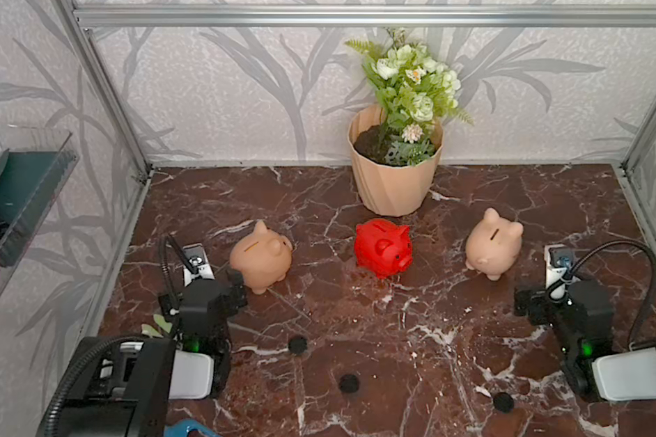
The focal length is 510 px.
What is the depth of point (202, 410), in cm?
86.4
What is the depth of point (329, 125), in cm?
119.3
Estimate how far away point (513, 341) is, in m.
0.945
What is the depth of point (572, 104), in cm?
115.4
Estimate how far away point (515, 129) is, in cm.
120.4
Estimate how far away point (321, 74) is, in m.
1.089
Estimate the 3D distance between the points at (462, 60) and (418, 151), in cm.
22.6
